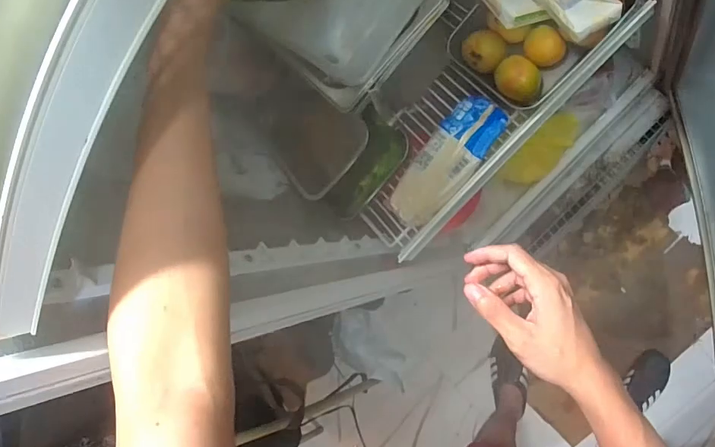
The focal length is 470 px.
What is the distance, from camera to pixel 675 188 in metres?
1.01

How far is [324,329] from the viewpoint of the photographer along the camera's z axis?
1504 mm

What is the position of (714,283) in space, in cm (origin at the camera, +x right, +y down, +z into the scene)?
(65.3, 8.9, 67.3)

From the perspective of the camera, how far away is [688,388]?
3.149ft

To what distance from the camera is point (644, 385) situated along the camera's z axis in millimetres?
993

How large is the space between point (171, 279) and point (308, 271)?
0.869ft

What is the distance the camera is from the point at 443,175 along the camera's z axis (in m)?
0.57

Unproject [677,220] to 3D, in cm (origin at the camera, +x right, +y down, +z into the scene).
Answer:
(81.9, -3.6, 100.9)

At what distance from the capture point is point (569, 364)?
320mm

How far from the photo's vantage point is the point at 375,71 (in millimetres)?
478

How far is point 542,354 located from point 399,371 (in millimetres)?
1129

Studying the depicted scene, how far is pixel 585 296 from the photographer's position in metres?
1.12

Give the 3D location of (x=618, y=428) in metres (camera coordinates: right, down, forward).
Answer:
(0.197, 0.153, 0.291)

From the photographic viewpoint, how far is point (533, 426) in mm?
1153
